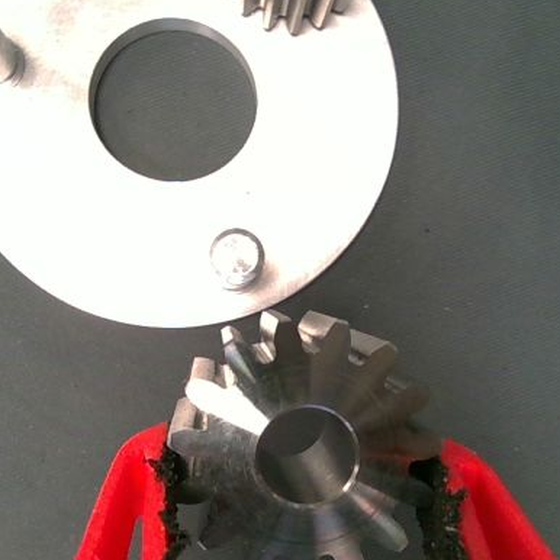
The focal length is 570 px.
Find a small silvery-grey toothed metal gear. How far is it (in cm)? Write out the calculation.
Pixel: (298, 440)
Endpoints: (184, 486), (414, 413)
Size in the image = √((414 − 184)² + (486 − 413)²) = 241 px
True size ≈ 3.7 cm
Distance from the camera = focal length × true size / size in the image = 570 × 3.7 / 241 = 8.8 cm
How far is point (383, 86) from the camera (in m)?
0.173
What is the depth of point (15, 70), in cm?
16.6
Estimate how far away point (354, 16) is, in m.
0.173
